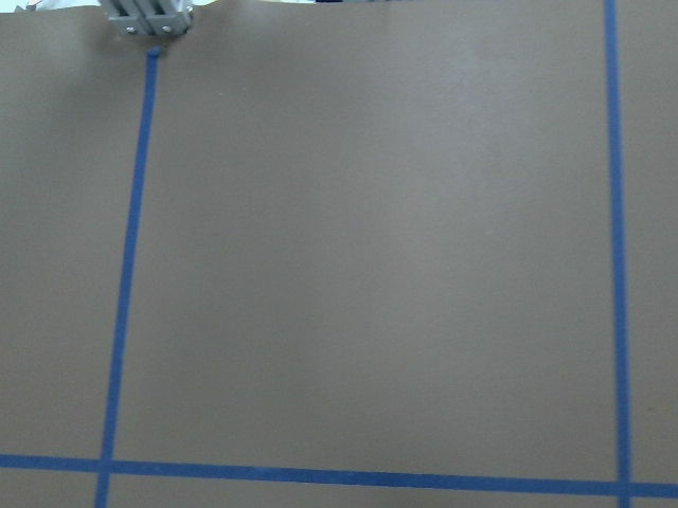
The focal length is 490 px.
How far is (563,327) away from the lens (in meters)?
0.401

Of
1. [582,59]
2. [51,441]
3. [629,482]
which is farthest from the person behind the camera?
[582,59]

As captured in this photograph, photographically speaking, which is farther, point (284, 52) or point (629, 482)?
point (284, 52)

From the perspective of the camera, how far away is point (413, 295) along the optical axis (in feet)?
1.350

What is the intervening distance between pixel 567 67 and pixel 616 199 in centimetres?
12.8

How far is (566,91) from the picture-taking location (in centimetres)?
43.7

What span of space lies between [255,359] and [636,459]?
1.024ft

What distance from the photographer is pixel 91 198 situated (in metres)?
0.440

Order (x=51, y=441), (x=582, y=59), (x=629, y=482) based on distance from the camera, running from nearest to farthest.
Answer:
(x=629, y=482), (x=51, y=441), (x=582, y=59)

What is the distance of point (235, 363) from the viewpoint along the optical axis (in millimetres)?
408

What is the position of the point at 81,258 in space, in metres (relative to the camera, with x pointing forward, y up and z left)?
(0.430, -0.006, 0.228)

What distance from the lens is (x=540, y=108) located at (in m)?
0.436

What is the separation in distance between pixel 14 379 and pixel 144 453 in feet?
0.430

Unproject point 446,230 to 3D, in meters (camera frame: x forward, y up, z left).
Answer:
(0.420, 0.019, -0.092)

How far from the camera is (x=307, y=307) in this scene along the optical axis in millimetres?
414

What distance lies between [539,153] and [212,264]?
0.990 ft

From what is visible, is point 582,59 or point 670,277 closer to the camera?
point 670,277

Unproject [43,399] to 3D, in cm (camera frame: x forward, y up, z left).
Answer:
(41.0, -12.4, 24.9)

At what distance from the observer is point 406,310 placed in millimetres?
409

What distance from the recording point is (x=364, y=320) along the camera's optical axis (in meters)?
0.410

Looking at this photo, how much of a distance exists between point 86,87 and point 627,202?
0.500 meters

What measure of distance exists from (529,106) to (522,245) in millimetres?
127
